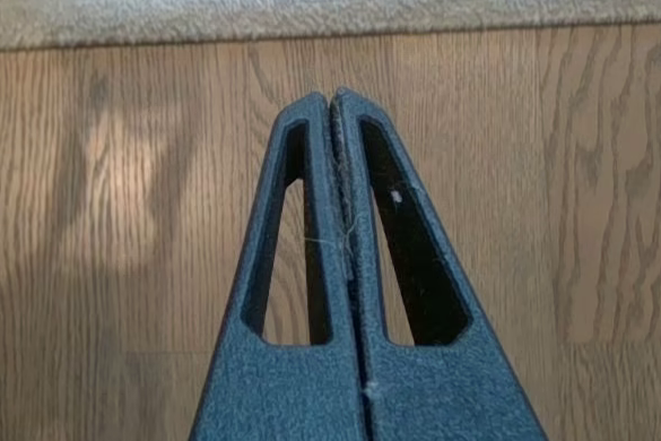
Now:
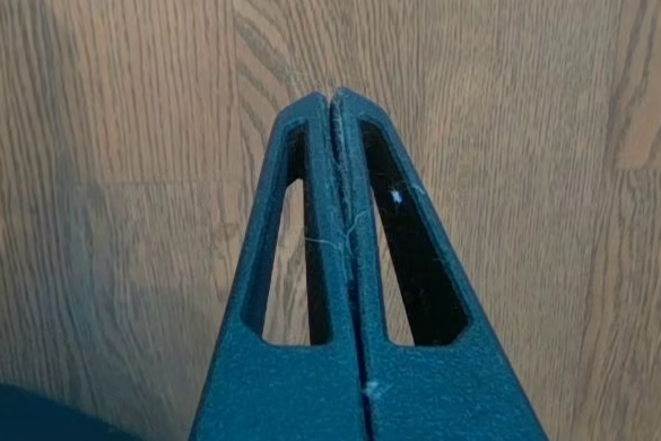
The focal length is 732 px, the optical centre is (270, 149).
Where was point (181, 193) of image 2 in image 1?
[204, 362]
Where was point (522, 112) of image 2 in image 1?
[483, 291]
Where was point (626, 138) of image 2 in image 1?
[570, 313]
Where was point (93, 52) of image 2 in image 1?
[143, 240]
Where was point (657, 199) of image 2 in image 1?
[606, 369]
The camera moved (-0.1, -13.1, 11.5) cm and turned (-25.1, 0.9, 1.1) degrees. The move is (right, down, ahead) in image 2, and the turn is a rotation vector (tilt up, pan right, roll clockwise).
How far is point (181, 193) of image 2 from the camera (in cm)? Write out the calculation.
Same point in image 1: (204, 362)
Lens distortion: small
Without the rotation = (204, 362) rotated by (25.1, -0.9, -1.1) degrees = (195, 36)
Parallax in y = 36 − 193 = -157 px
Pixels from centre = 36 − 149 = -113 px
Depth = (focal length × move down − pixels from centre × move ahead) / parallax = (732 × (-13.1) − (-113) × 11.5) / (-157) = (-9589.2 − (-1299.5)) / (-157) = -8289.7 / (-157) = 52.8 cm
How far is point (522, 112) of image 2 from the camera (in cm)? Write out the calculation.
Same point in image 1: (483, 291)
Lens distortion: small
Without the rotation = (483, 291) rotated by (25.1, -0.9, -1.1) degrees = (473, -39)
Parallax in y = -39 − 112 = -151 px
Pixels from centre = -39 − 149 = -188 px
Depth = (focal length × move down − pixels from centre × move ahead) / parallax = (732 × (-13.1) − (-188) × 11.5) / (-151) = (-9589.2 − (-2162)) / (-151) = -7427.2 / (-151) = 49.2 cm
